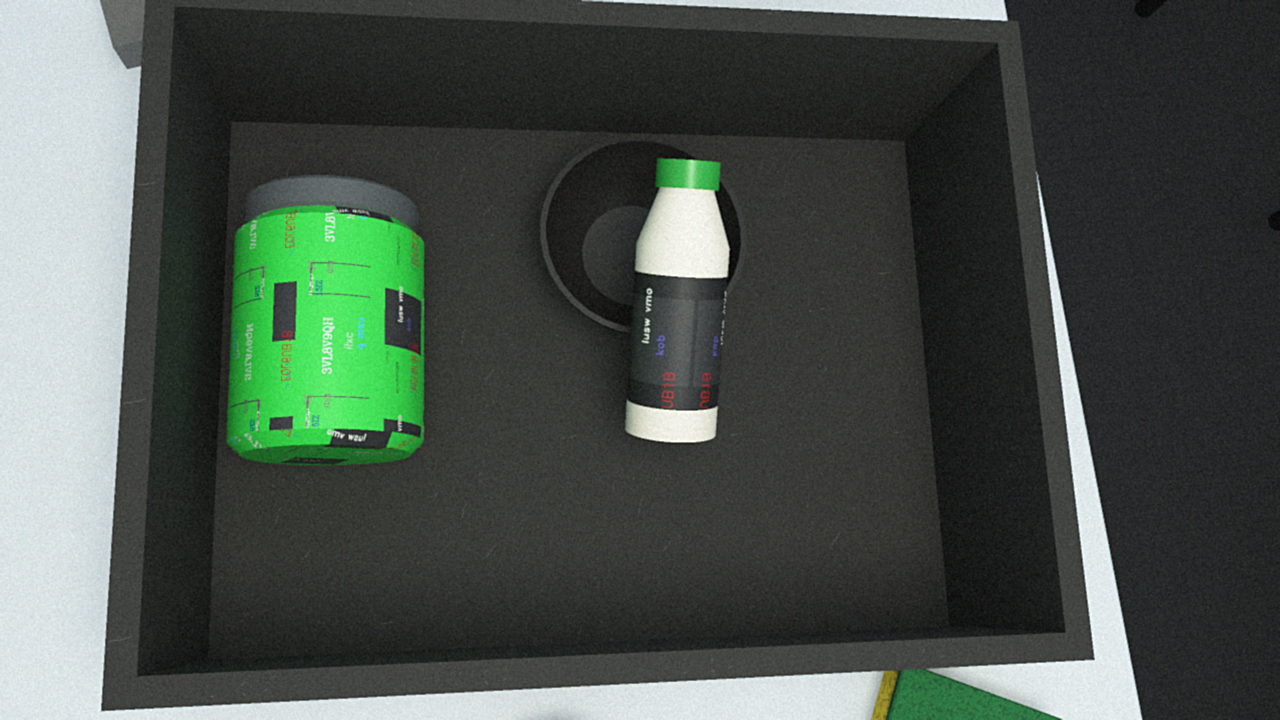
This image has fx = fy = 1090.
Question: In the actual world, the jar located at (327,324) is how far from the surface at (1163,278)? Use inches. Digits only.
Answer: 56.3

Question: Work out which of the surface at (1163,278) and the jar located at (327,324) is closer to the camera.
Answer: jar located at (327,324)

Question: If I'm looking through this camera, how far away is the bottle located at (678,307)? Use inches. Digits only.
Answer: 19.8

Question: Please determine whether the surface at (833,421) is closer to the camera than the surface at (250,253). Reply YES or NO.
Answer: NO

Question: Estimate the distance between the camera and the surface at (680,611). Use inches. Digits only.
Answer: 22.1

